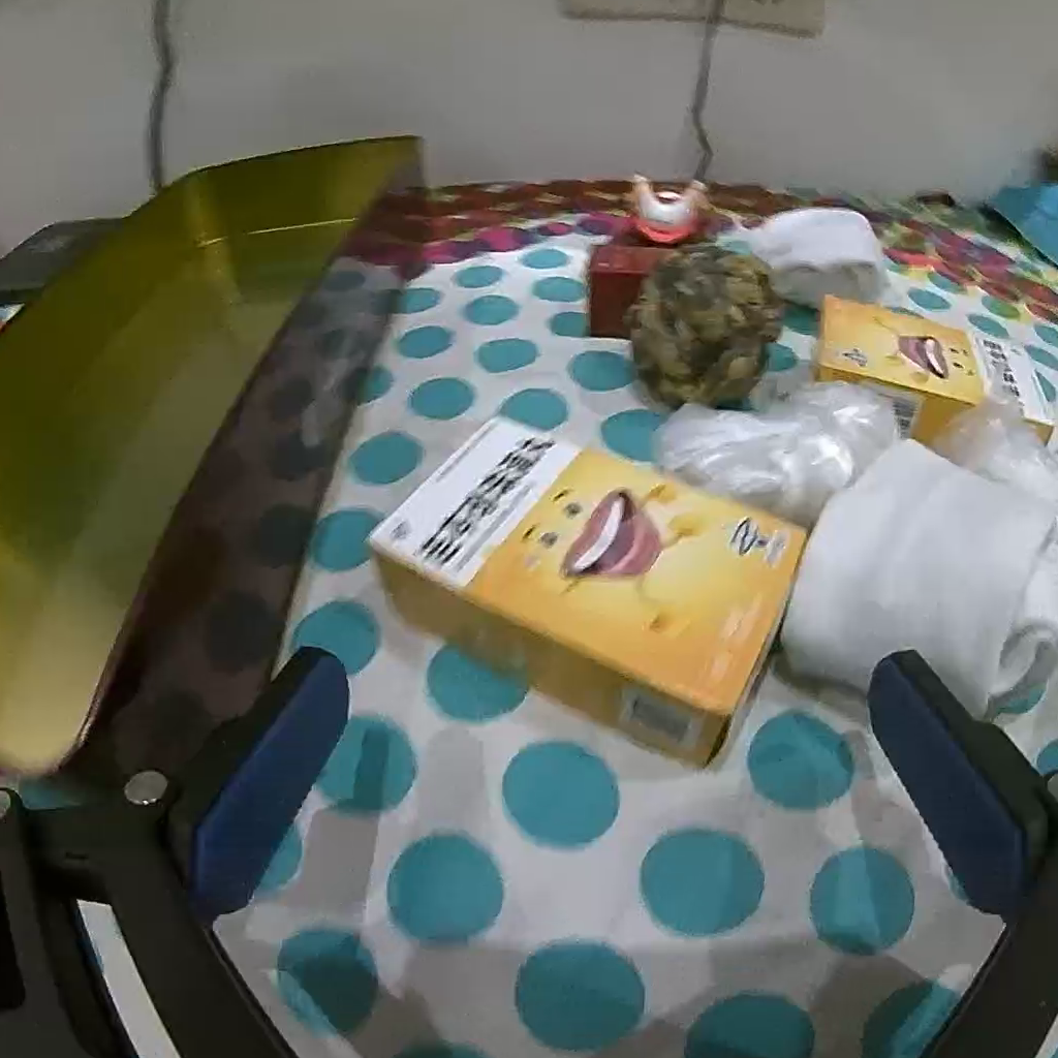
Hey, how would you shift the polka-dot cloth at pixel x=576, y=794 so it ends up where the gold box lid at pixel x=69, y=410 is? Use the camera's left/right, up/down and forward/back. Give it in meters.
0.228 meters to the left; 0.092 meters up; 0.082 meters forward.
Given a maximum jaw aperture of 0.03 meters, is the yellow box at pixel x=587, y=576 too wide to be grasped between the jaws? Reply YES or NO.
YES.
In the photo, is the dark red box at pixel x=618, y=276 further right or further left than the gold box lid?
Right.
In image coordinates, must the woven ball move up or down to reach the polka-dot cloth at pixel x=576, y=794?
Down.
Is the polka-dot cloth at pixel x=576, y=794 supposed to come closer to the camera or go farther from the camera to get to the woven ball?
Farther.
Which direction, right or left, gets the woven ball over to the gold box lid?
Left.
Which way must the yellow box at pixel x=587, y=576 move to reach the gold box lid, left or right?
Left.
